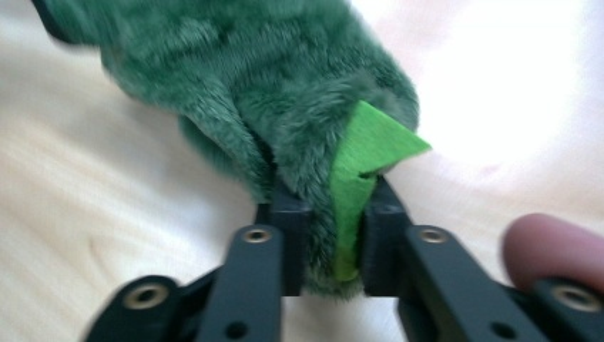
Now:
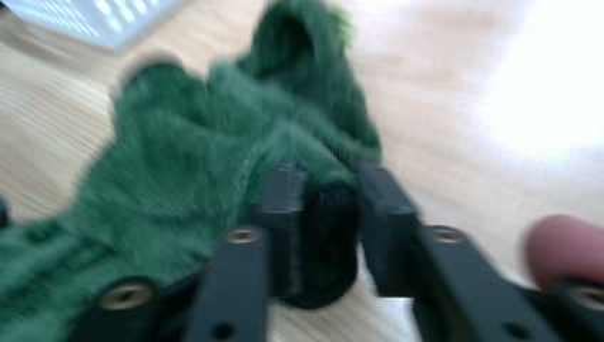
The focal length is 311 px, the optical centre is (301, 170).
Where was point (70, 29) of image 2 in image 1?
out of view
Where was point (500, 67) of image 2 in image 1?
[426, 15]
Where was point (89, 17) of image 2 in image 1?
out of view
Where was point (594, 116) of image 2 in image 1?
[497, 48]
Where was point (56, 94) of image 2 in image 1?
out of view
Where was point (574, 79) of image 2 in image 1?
[483, 24]
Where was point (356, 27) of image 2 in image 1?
out of view
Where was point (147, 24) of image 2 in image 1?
out of view
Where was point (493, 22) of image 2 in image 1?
out of view
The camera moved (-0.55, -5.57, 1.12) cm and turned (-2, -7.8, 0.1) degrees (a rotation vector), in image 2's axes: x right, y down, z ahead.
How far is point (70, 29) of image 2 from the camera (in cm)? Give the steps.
In image 1: out of view, so can't triangulate
Estimated depth: about 30.6 cm
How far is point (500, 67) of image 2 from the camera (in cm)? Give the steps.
In image 1: (426, 15)
Lens distortion: small
With the camera's turn undone = (426, 15) rotated by (2, 7.8, -0.1) degrees = (481, -10)
Shift in y = -10 - 67 = -77 px
Pixels from centre = -10 - 170 = -180 px
Depth = (focal length * move down - pixels from centre * move ahead) / shift = (311 * (-5.57) - (-180) * 1.12) / (-77) = (-1732.27 - (-201.6)) / (-77) = -1530.67 / (-77) = 19.9 cm
